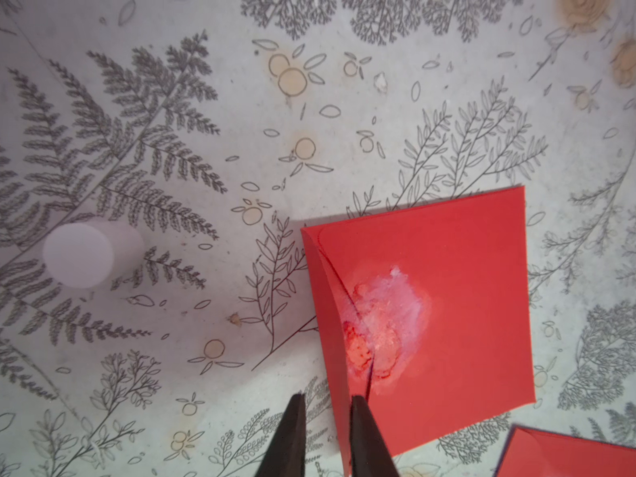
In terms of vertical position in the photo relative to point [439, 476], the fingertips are further up.
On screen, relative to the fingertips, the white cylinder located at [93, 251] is higher.
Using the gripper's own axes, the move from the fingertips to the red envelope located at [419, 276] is 3.7 centimeters to the right, 2.5 centimeters up and 4.0 centimeters forward.
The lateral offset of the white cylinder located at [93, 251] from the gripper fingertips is 7.6 centimeters to the left.
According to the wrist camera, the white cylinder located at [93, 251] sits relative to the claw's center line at 5.0 centimeters up.
